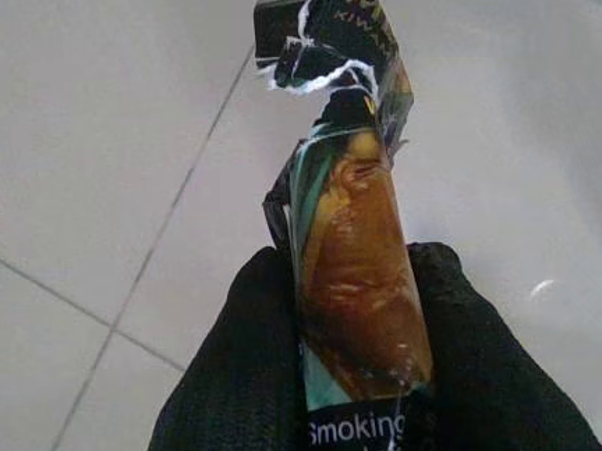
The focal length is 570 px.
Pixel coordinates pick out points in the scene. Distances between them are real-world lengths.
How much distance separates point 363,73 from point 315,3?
0.049 ft

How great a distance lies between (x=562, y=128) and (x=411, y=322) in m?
0.564

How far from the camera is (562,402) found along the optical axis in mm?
60

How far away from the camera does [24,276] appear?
0.686 m

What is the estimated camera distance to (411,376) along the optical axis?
6.3cm

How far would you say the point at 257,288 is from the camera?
0.076 m

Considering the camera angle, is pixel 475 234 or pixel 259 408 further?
pixel 475 234

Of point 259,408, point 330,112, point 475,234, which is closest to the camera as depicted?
point 259,408

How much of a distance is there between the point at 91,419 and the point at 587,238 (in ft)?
1.888

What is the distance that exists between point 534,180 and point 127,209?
44.5cm

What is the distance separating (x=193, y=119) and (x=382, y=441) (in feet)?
2.026

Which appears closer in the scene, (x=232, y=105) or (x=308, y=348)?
(x=308, y=348)

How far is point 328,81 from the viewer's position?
9.0cm

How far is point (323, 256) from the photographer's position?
2.77 inches

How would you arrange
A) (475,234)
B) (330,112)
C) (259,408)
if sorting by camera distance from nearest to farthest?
(259,408) < (330,112) < (475,234)

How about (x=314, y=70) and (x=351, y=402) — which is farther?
(x=314, y=70)

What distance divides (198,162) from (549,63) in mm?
385

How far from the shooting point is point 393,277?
0.068m

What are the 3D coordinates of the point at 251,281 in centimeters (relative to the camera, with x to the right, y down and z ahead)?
(-0.7, 0.8, 7.8)

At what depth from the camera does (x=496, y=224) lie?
1.865 ft

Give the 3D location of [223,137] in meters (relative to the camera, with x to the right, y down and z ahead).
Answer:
(-0.088, -0.099, 0.637)

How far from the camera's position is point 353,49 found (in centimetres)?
9.3

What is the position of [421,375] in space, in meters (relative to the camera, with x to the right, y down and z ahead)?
(0.014, 0.017, 0.063)
